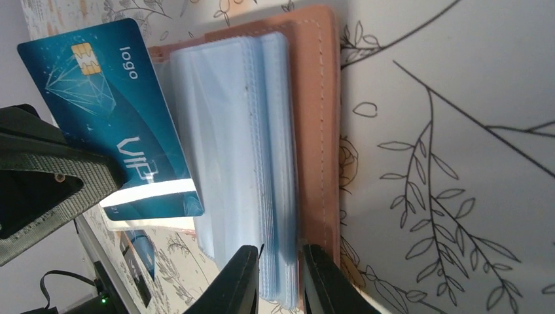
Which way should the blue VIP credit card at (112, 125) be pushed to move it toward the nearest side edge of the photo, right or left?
left
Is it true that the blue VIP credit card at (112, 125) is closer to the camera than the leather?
no
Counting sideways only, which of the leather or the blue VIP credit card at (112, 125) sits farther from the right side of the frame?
the blue VIP credit card
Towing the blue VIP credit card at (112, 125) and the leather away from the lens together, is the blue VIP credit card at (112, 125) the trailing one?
no
